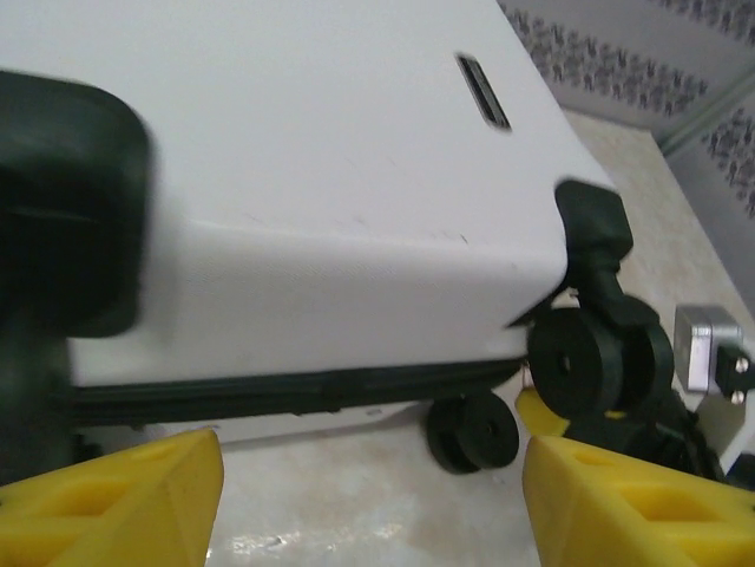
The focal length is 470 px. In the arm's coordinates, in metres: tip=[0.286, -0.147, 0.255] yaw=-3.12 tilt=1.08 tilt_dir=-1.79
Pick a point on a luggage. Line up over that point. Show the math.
Luggage: pixel (294, 178)
Going straight down, the gripper lands at: (334, 477)
Gap right in the picture ~ -0.020 m
Gap up in the picture ~ 0.089 m
Picture right, in the arm's axes = (cos(yaw), sin(yaw)) = (cos(-3.12), sin(-3.12)) = (-1.000, -0.022)
Picture up, in the arm's axes = (-sin(yaw), cos(yaw)) = (0.022, -1.000)
Move = gap right * picture right + gap up * picture up = -0.020 * (-1.000, -0.022) + 0.089 * (0.022, -1.000) = (0.022, -0.089) m
New position = tip + move = (0.286, -0.147) + (0.022, -0.089) = (0.308, -0.236) m
Length of the move = sqrt(0.022**2 + (-0.089)**2) = 0.092 m
Already lined up (within 0.02 m)? 0.092 >= 0.02, so no
